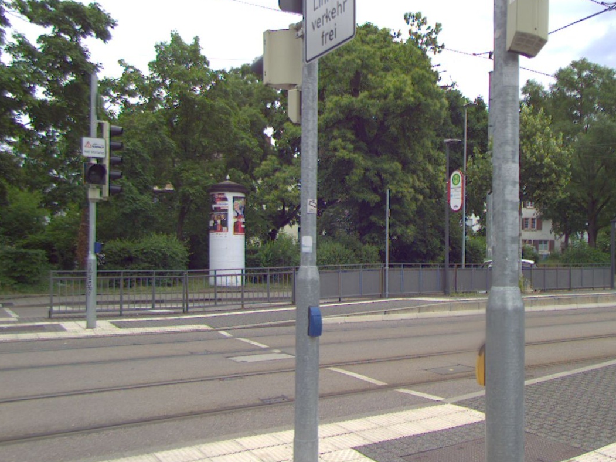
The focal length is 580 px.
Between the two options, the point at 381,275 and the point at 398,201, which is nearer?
the point at 381,275

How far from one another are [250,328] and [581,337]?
590 centimetres

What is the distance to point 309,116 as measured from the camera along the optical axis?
3.87 meters

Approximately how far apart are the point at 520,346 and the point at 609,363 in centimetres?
217

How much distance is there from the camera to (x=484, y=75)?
2.39 m

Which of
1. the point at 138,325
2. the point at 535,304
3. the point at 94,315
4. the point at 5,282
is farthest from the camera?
the point at 5,282

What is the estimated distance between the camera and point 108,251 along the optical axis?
21.4m

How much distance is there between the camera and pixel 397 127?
2781 cm

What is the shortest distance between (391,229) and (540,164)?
1292 centimetres

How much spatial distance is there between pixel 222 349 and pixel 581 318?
8209 millimetres

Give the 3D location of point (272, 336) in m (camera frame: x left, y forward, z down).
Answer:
(0.59, 9.69, 1.70)

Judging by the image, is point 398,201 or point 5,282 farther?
point 398,201

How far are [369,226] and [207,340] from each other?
721 inches

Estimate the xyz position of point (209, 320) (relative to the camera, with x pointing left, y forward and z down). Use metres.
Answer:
(1.90, 11.33, 1.68)

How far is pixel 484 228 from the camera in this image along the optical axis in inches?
92.7

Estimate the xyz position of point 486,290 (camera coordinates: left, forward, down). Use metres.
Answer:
(-0.73, 2.30, 0.23)

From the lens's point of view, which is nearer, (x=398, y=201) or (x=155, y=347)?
(x=155, y=347)

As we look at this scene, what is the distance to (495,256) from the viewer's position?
2309 mm

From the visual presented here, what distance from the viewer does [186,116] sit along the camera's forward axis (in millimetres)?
31025

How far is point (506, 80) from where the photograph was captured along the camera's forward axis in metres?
2.37

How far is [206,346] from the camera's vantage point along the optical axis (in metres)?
8.81

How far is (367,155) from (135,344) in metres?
18.4

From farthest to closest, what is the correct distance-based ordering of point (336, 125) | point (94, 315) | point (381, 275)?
1. point (336, 125)
2. point (381, 275)
3. point (94, 315)
